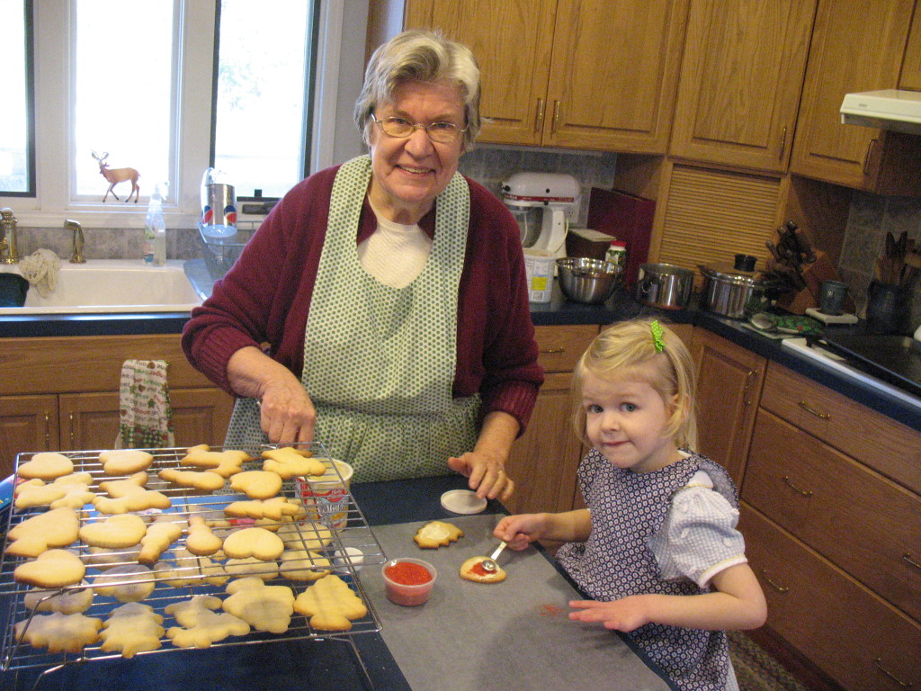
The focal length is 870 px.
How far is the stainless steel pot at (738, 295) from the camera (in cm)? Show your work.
Opposite edges: (701, 292), (767, 292)
Actual span ≈ 22.9 cm
Span in the image = 767 − 701 = 66 px
Distance = focal length × actual span ÷ span in the image = 870 × 22.9 ÷ 66 = 301.9 cm
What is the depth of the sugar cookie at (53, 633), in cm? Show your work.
Opposite edges: (14, 629), (100, 629)
Actual span ≈ 9.1 cm
Span in the image = 100 − 14 = 86 px
Distance = focal length × actual span ÷ span in the image = 870 × 9.1 ÷ 86 = 92.1 cm
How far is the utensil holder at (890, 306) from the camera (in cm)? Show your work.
Opposite edges: (888, 282), (888, 334)
Actual span ≈ 17.1 cm
Span in the image = 334 − 282 = 52 px
Distance = focal length × actual span ÷ span in the image = 870 × 17.1 ÷ 52 = 286.1 cm
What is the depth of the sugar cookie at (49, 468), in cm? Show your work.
Opposite edges: (18, 468), (73, 468)
Actual span ≈ 7.2 cm
Span in the image = 73 − 18 = 55 px
Distance = focal length × actual span ÷ span in the image = 870 × 7.2 ÷ 55 = 113.9 cm
